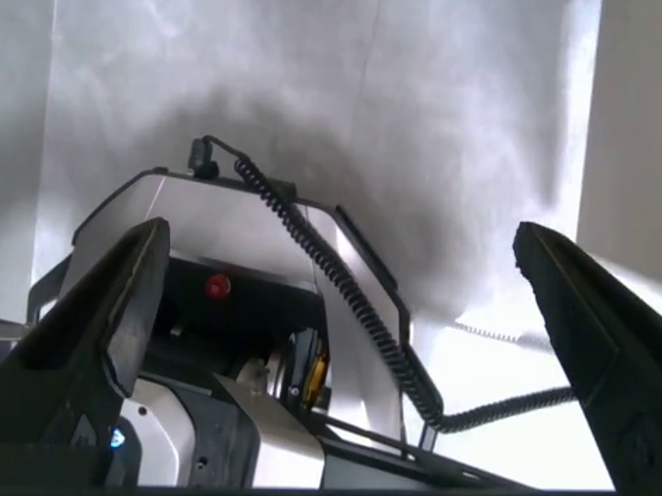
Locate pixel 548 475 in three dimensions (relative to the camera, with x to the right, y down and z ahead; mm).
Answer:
(366, 384, 788)

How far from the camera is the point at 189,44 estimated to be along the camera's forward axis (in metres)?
0.773

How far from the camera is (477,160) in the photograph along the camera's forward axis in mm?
736

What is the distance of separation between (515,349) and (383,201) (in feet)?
1.103

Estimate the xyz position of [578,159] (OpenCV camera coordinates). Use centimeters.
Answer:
(37.4, -13.4, 70.7)

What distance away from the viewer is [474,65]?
2.313 feet

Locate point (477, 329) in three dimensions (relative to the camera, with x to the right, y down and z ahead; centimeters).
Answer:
(25.0, 13.9, 79.8)

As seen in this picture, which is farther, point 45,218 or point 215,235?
point 45,218

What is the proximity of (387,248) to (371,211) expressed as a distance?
0.068 m

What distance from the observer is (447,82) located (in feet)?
2.352

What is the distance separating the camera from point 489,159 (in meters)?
0.733

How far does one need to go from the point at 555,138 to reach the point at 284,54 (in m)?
0.446

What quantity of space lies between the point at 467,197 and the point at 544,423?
39.3 cm

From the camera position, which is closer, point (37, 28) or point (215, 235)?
point (215, 235)

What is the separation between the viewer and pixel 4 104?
0.757 metres

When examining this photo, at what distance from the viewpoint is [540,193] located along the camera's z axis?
0.732 meters

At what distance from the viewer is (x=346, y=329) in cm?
51.1

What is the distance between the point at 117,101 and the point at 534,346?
847mm

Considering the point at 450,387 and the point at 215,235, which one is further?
the point at 450,387

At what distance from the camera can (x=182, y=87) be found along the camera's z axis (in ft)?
2.592

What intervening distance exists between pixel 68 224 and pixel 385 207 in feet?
2.068
